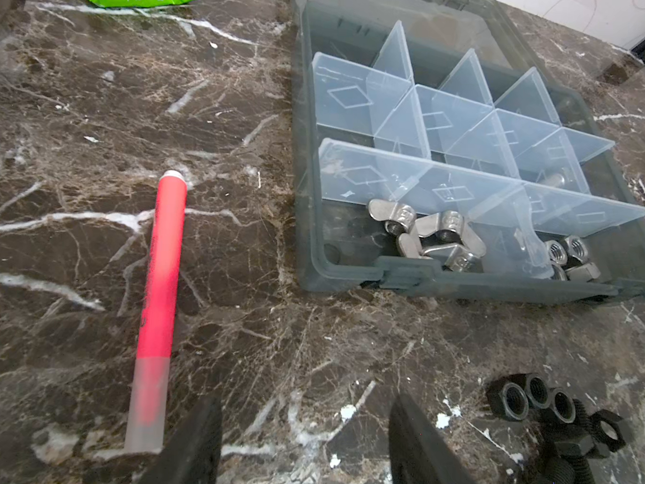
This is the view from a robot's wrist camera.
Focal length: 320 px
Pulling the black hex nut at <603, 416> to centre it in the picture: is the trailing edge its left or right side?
right
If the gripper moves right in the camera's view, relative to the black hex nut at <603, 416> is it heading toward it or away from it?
toward it
